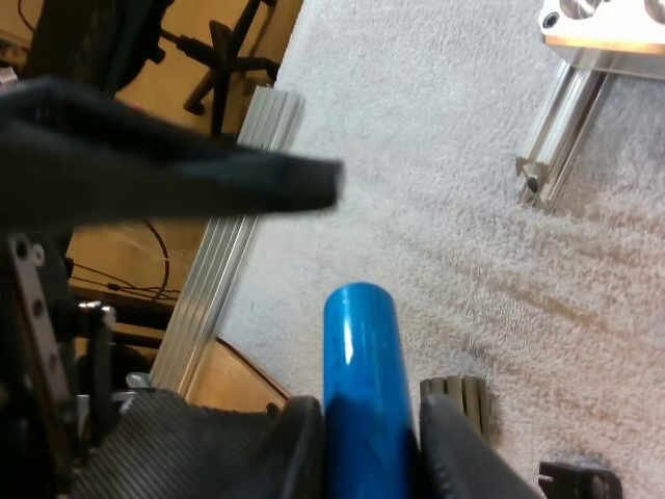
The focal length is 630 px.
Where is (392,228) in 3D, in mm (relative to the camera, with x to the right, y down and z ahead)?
(41, -25, 494)

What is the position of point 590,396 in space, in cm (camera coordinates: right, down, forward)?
(13.4, 7.3, 34.2)

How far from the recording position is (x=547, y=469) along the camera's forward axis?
337 mm

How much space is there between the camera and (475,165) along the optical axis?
17.49 inches

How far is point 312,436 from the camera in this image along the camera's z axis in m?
0.098

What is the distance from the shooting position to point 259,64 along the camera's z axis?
2288 mm

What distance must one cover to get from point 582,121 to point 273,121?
35.7 cm

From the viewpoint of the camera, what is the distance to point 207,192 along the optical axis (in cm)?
12.6

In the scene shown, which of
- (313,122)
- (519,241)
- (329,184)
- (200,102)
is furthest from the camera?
(200,102)

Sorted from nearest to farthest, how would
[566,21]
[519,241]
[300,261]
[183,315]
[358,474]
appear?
[358,474] < [566,21] < [519,241] < [300,261] < [183,315]

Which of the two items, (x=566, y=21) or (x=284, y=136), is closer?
(x=566, y=21)

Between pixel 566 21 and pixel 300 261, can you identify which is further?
pixel 300 261

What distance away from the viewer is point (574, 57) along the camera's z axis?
35.9 centimetres

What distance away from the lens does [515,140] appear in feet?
1.386

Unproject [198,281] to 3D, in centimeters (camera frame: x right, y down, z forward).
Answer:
(-15.4, 2.3, 69.1)

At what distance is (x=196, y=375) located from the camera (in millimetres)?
667

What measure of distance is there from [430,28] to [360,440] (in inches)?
18.47

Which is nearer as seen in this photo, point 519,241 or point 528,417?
point 528,417

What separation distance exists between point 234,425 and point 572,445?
0.944 feet

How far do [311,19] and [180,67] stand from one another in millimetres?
2188

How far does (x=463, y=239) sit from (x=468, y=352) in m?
0.079

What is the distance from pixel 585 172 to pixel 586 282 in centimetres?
6.7

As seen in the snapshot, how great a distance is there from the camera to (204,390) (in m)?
0.657
